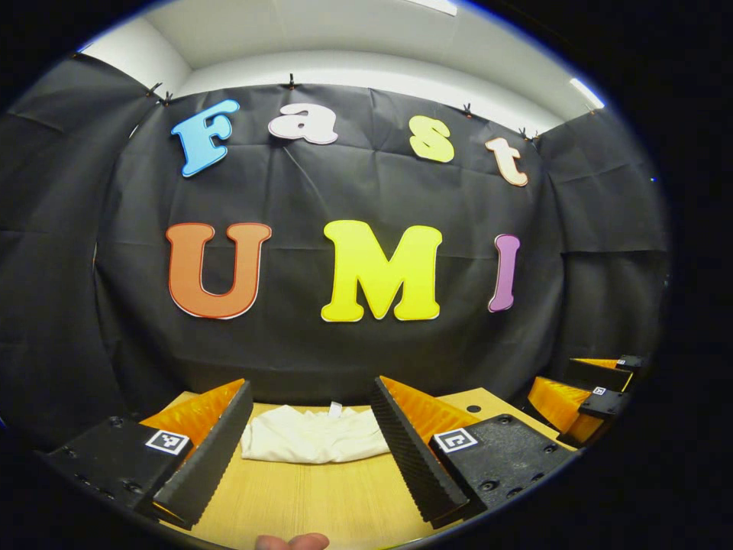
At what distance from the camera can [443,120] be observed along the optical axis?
0.586 metres

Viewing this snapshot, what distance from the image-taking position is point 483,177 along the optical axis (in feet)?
1.940

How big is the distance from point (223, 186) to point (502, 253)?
27.50 inches

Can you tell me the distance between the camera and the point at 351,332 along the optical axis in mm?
475

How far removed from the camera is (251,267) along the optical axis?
426 millimetres

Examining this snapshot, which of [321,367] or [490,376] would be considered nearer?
[321,367]

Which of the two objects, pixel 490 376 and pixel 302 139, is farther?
pixel 490 376

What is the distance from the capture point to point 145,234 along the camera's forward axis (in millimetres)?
356

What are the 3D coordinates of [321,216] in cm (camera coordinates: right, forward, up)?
(-8.7, 46.8, 13.3)

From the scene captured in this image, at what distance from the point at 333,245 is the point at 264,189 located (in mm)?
194

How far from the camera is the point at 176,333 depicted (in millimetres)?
373

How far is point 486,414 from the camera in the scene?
456 mm

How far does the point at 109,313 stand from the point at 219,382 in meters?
0.325

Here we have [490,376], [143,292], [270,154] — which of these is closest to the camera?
[143,292]

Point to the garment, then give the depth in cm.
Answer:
(314, 436), 36.1 cm

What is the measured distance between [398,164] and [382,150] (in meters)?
0.053

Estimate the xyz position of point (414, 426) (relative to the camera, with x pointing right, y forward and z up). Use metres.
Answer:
(0.025, 0.086, -0.073)

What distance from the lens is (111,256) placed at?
31.0 centimetres
